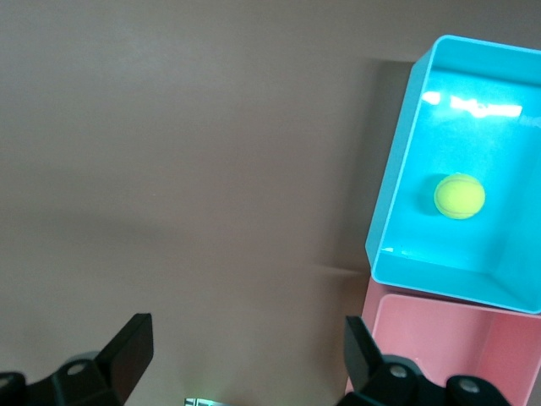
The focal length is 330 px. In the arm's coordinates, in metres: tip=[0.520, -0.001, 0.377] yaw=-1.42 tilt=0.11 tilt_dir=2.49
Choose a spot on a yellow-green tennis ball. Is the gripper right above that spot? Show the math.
Yellow-green tennis ball: pixel (459, 194)
Spot straight below the gripper: (282, 195)
Gap right in the picture ≈ 0.251 m
Gap up in the picture ≈ 0.012 m
Picture right, in the arm's axes = (cos(yaw), sin(yaw)) = (cos(-1.42), sin(-1.42)) = (0.150, -0.989)
Picture up, in the arm's axes = (-sin(yaw), cos(yaw)) = (0.989, 0.150)
Move = gap right · picture right + gap up · picture up = 0.251 · (0.150, -0.989) + 0.012 · (0.989, 0.150) = (0.050, -0.246) m
Goal = tip + move = (0.520, -0.001) + (0.050, -0.246) = (0.570, -0.247) m
Length of the move = √(0.050² + (-0.246)²) = 0.251 m
Lined up (within 0.02 m)? 0.251 ≥ 0.02, so no
